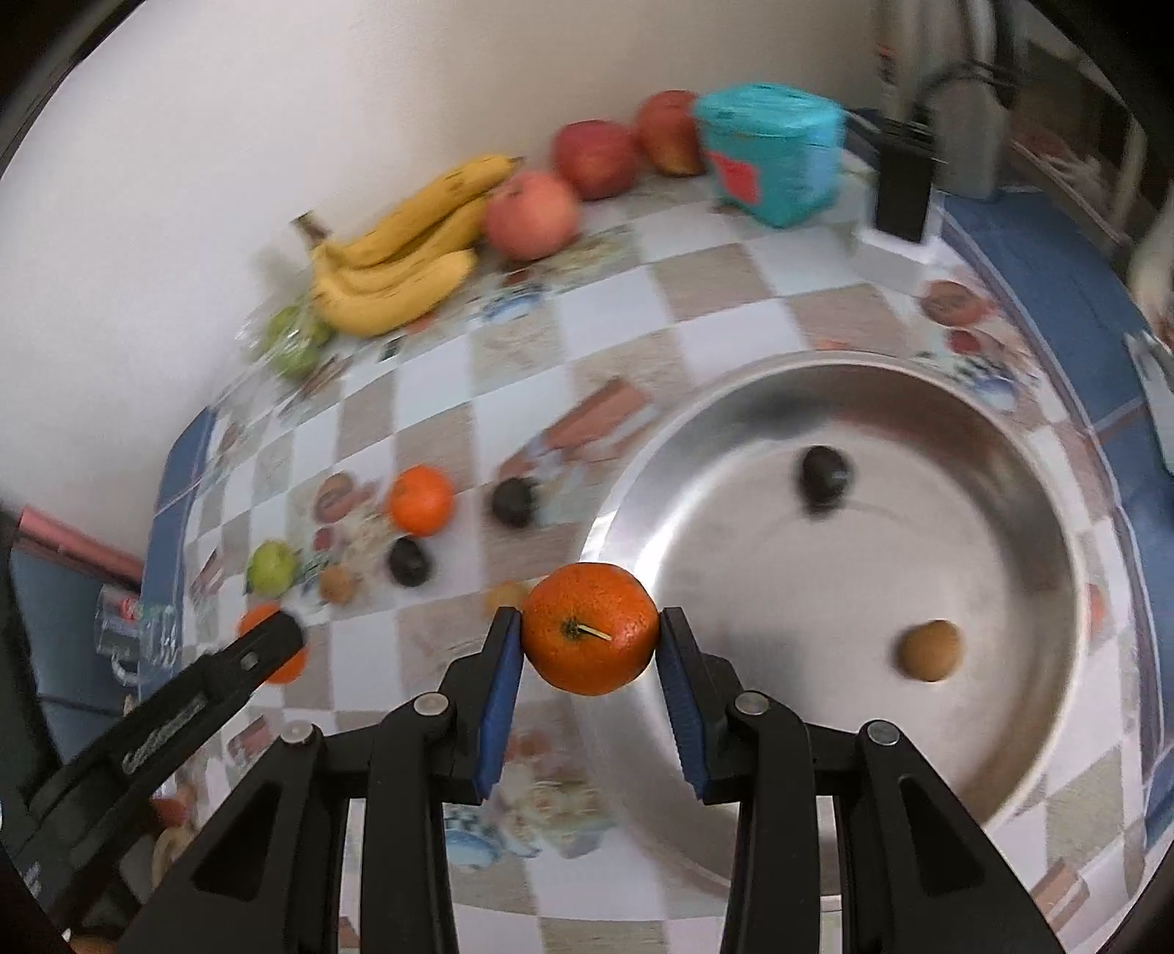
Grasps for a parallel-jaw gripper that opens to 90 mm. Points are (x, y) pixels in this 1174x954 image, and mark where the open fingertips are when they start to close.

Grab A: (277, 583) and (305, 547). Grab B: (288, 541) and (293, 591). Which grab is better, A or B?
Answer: B

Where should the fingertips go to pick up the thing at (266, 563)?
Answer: [[265, 605], [302, 540]]

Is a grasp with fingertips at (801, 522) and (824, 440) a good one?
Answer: Yes

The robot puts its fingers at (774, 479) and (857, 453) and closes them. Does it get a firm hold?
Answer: Yes

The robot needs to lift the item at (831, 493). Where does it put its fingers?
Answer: [[776, 462], [867, 502]]

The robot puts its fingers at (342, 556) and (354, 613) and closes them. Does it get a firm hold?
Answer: Yes

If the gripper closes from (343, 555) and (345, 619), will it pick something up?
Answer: Yes

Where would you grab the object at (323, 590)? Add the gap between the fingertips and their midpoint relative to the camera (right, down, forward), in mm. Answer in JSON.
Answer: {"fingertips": [[337, 620], [350, 554]], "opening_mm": 46, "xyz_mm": [-160, 54, 265]}

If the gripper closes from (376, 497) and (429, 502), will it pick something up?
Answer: No

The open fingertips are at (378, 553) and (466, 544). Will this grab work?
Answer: Yes

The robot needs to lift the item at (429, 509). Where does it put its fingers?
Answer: [[386, 530], [477, 525]]

